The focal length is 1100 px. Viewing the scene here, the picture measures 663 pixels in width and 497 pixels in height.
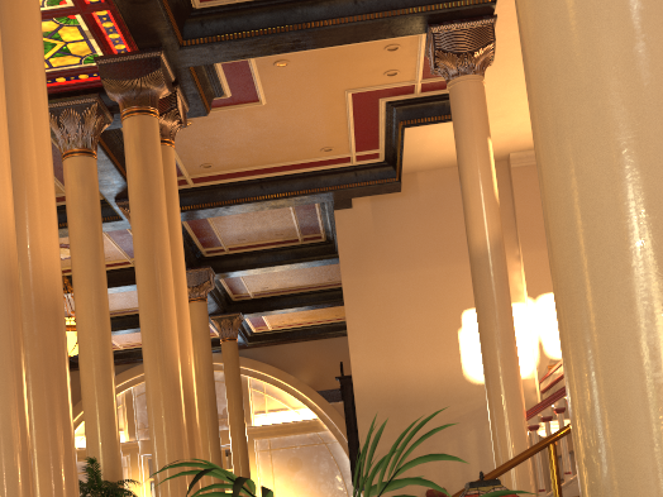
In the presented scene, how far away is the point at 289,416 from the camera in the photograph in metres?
27.0

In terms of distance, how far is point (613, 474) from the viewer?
1.81 meters

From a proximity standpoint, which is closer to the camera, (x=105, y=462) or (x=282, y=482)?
(x=105, y=462)

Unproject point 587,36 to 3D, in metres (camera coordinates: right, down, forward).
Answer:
(0.43, -0.35, 1.96)

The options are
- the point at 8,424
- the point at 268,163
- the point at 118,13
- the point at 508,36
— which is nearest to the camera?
the point at 8,424

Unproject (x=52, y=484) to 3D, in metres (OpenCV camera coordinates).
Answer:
(-1.54, 1.32, 6.01)

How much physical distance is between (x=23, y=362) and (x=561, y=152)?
410 cm

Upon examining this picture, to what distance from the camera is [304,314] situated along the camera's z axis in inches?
1002

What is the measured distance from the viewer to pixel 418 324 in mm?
16160

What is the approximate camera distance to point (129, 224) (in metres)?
16.0

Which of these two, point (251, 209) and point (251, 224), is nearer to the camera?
point (251, 209)

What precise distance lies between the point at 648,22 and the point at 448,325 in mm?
14336

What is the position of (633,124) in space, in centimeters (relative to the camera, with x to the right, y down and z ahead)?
(50, -20, 189)

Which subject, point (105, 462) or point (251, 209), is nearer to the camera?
point (105, 462)

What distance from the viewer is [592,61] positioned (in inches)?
76.5

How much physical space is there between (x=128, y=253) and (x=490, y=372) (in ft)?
31.8

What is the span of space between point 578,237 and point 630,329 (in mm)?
191

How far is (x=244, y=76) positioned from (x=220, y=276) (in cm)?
772

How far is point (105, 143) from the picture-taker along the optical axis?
517 inches

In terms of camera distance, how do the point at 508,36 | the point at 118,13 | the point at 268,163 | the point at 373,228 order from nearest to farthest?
the point at 118,13, the point at 508,36, the point at 268,163, the point at 373,228

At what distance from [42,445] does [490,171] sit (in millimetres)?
5985

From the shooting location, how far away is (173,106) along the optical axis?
453 inches

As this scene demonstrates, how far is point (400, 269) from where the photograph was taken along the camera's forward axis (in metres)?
16.4
